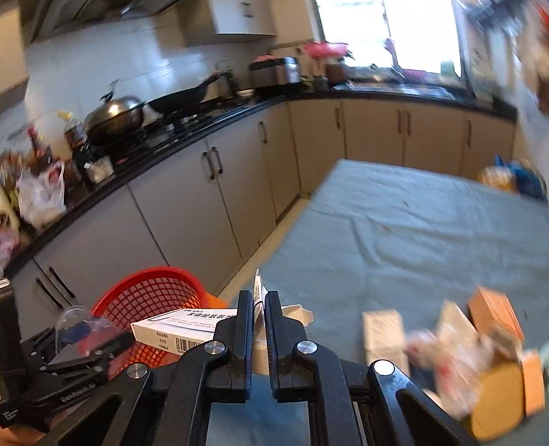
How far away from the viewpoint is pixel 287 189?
1658 millimetres

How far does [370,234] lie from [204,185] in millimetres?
796

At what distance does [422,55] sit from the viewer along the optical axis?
49.28 inches

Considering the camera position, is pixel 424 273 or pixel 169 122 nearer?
pixel 424 273

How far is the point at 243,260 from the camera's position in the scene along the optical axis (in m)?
1.357

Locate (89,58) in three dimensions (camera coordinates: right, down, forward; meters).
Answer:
(-0.903, -0.855, 0.779)

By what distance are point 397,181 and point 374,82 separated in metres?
1.529

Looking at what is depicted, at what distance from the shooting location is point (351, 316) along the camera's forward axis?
0.250 m

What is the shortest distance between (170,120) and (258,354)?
129.7 centimetres

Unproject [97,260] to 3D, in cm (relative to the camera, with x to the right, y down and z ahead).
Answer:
(-54.9, 11.2, 62.6)

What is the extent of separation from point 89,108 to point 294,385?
137.6 centimetres

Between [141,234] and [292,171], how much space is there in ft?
3.739

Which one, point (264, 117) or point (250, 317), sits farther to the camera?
point (264, 117)

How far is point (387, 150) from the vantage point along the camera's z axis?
1.315 meters

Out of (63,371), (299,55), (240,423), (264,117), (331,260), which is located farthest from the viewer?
(299,55)

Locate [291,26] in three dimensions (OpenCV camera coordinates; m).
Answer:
(0.174, -1.578, 1.534)

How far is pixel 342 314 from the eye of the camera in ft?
0.834

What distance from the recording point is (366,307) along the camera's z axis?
257 mm

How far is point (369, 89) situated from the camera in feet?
3.969

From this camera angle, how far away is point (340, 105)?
4.290 feet

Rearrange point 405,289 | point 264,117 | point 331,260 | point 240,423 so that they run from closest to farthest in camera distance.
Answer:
point 240,423 < point 405,289 < point 331,260 < point 264,117

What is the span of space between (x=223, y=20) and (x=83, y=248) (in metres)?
1.471

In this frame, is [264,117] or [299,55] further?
[299,55]
